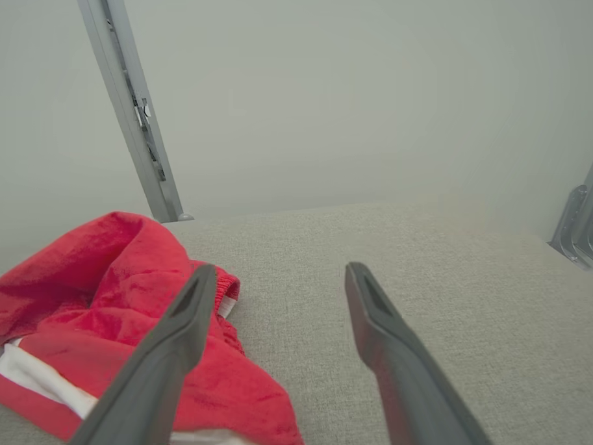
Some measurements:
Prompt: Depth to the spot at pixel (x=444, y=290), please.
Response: 11.9in

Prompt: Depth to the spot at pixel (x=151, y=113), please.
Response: 25.8in

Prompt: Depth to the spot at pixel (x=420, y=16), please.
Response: 23.8in

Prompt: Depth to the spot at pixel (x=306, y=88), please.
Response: 25.7in

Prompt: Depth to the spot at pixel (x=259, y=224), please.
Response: 17.4in

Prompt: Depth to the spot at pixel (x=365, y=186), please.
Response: 29.9in

